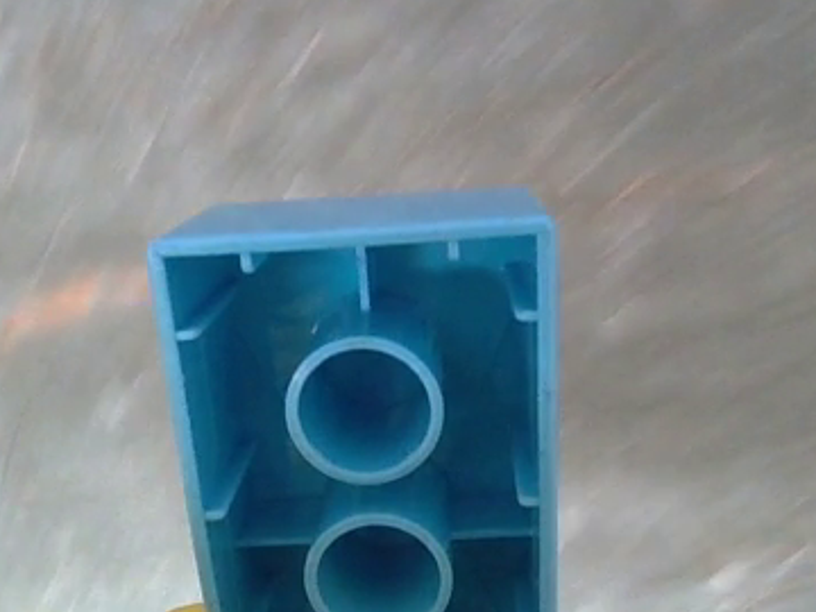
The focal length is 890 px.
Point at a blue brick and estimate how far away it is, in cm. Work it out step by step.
Position in the image: (363, 343)
Opposite edges: (195, 545), (553, 528)
Span in the image = sqrt((553 - 195)^2 + (545 - 528)^2) = 358 px
True span ≈ 3.1 cm
Distance from the camera = focal length * true span / span in the image = 890 * 3.1 / 358 = 7.7 cm
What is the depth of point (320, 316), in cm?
8.1
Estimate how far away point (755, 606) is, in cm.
18.6
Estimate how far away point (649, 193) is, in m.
0.189
